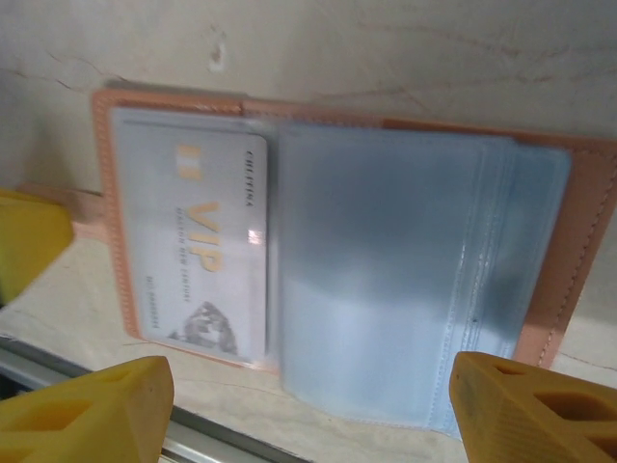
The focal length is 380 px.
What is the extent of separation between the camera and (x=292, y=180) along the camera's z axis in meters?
0.111

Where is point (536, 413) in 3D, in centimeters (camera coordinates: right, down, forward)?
(3.9, 3.0, 6.2)

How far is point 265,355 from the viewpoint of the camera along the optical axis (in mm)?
150

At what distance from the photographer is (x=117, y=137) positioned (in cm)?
13.2

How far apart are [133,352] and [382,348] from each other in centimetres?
13.0

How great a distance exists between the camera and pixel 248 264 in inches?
5.18

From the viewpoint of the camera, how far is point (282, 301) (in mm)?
130

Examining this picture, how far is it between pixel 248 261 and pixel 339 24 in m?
0.078

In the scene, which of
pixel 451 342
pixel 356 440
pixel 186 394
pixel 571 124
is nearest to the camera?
pixel 571 124

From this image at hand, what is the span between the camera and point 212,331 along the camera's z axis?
14.9cm

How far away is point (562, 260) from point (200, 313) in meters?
0.122

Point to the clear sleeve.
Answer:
(405, 280)

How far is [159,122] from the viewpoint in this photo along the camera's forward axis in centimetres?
12.4

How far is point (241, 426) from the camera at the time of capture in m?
0.179

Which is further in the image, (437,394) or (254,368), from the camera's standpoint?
(254,368)

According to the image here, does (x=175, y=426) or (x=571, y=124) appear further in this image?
(x=175, y=426)

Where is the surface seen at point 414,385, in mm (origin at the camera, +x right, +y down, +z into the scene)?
(35, 49, 121)

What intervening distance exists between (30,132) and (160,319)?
0.309ft
